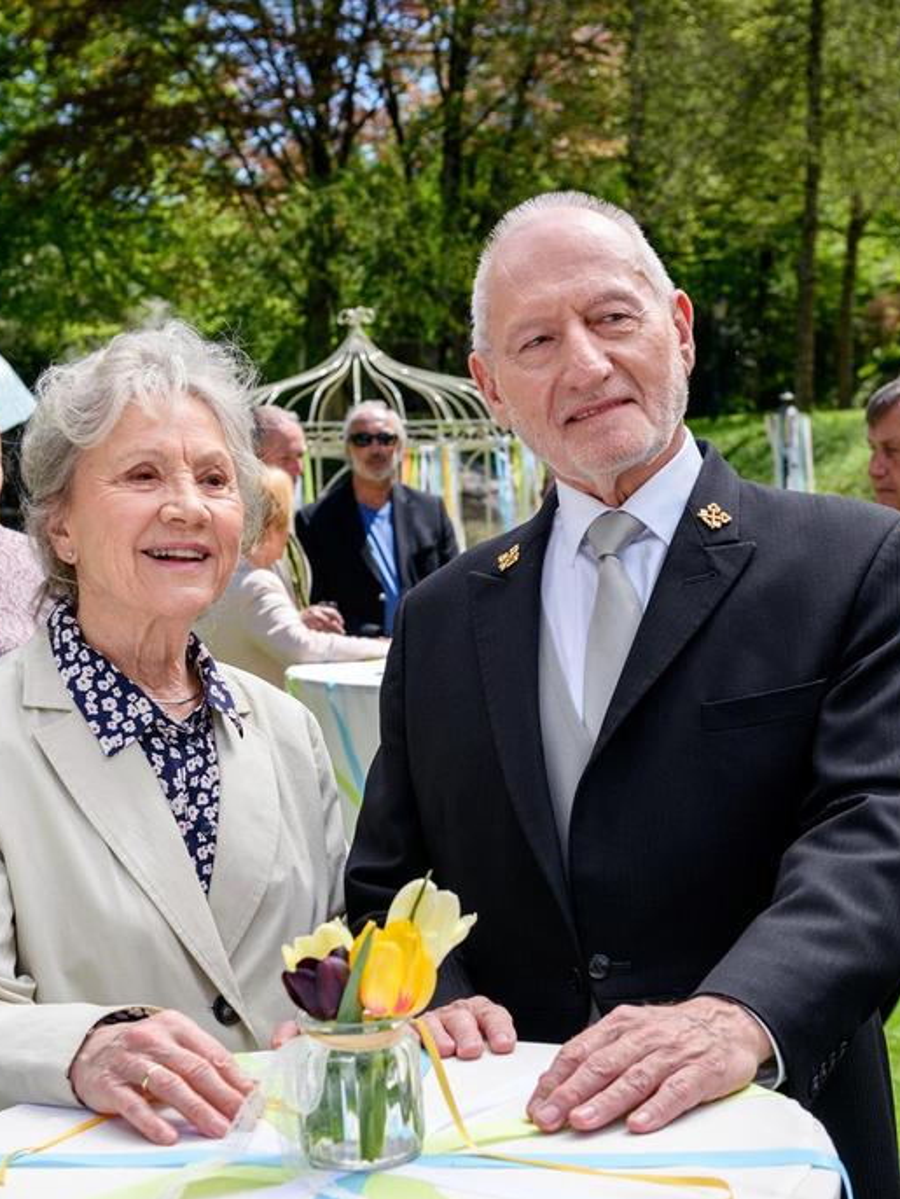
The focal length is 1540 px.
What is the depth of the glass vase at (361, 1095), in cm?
155.8
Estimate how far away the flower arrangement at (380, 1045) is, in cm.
155.3
